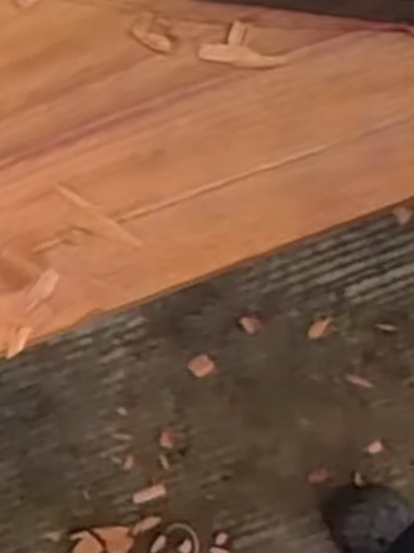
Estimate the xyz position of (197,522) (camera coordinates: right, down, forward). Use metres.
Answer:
(-0.014, 0.347, 1.407)

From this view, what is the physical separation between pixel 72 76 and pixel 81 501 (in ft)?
3.185

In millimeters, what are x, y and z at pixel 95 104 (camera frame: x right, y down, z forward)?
(-65, -101, 555)

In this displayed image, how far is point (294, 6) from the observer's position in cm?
55.7

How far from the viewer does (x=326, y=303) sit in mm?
1441

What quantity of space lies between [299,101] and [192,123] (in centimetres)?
6.4

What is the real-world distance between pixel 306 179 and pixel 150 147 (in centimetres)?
9.1

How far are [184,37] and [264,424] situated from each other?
94.1 centimetres

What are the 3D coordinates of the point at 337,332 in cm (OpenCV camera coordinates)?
(19.2, 8.1, 143.7)

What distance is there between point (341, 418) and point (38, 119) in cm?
96.8

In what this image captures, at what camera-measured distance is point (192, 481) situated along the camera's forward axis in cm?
141.2

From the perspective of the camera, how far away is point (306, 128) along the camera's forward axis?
0.555 metres

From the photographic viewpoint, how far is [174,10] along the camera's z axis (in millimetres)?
563

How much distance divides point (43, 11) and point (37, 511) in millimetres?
997

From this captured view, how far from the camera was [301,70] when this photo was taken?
557 mm

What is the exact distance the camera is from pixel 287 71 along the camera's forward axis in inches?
21.89

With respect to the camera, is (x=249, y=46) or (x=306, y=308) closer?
(x=249, y=46)

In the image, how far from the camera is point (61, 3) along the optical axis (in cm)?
56.1

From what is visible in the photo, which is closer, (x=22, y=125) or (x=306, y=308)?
(x=22, y=125)

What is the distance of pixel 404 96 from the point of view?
0.555 m
